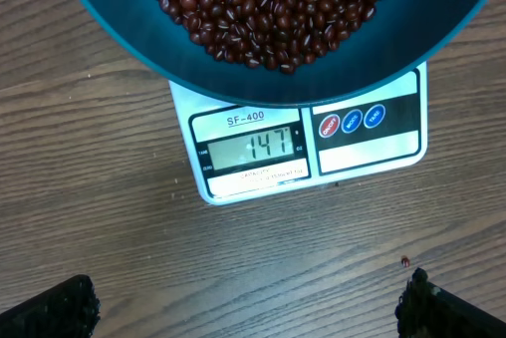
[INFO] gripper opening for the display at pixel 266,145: 1.7 centimeters
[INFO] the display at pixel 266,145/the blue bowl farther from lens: the display
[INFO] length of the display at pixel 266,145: 5.2 centimeters
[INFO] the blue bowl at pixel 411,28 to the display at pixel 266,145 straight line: 10.0 centimeters
